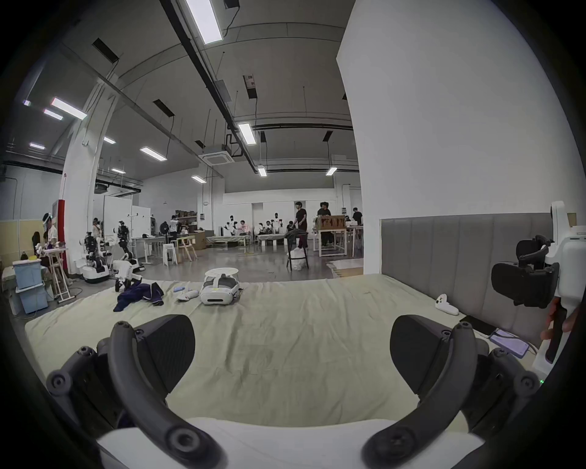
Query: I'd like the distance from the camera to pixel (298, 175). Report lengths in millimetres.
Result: 7794
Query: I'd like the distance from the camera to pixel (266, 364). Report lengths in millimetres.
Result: 368
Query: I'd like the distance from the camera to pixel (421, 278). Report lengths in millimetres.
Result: 700
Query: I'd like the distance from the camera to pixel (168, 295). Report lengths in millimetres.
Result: 774
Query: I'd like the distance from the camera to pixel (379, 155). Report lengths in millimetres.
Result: 1150
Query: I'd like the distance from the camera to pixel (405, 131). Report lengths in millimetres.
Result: 789
